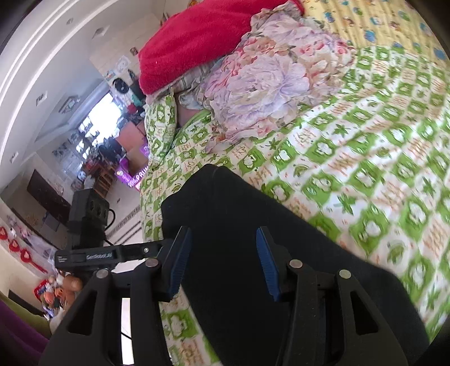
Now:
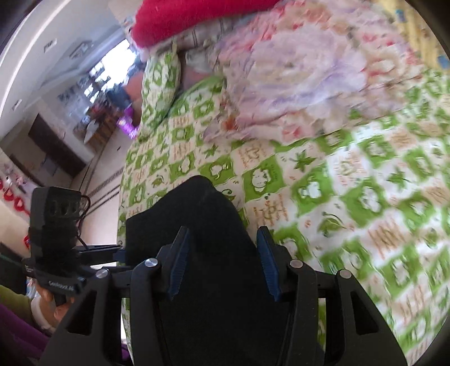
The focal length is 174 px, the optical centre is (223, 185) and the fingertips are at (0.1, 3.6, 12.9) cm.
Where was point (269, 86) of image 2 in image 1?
[243, 106]
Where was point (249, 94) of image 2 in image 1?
[231, 115]
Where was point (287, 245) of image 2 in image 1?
[276, 190]
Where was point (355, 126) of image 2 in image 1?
[304, 113]
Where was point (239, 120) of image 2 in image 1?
[228, 134]
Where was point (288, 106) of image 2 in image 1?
[258, 116]
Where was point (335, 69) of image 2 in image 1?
[285, 81]
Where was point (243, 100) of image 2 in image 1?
[228, 120]
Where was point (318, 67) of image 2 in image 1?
[272, 84]
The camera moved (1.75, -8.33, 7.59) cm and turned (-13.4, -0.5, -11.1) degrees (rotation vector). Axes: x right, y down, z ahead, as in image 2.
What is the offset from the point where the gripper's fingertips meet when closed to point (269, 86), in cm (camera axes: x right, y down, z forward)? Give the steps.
Same point in image 1: (243, 106)
Lens distortion: too large to triangulate
Depth ≈ 19.1 cm
Right of the camera ≈ 5.9 cm
Down from the camera ≈ -12.6 cm
From the fingertips = (right, down, depth) − fingertips = (5.9, -12.6, 19.1) − (0.1, 3.6, 12.9) = (5.8, -16.2, 6.2) cm
Is that point where the fingertips would close? no
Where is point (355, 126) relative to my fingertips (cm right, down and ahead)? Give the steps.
Same point in image 1: (304, 113)
Lens distortion: significant, but it mostly cancels in the depth
Without the rotation = (304, 113) rotated by (13.4, 0.5, 11.1) degrees = (335, 80)
Shift in y = 80 − 126 = -46 px
Pixels from centre = 80 − 185 = -105 px
Depth = (focal length × move down − pixels from centre × move ahead) ÷ shift = (174 × (-8.33) − (-105) × 7.59) ÷ (-46) = (-1449.42 − (-796.95)) ÷ (-46) = -652.47 ÷ (-46) = 14.2 cm
Right of the camera ≈ 14.5 cm
Down from the camera ≈ -6.5 cm
From the fingertips = (right, down, depth) − fingertips = (14.5, -6.5, 14.2) − (0.1, 3.6, 12.9) = (14.4, -10.1, 1.3) cm
Is that point where the fingertips would close? no
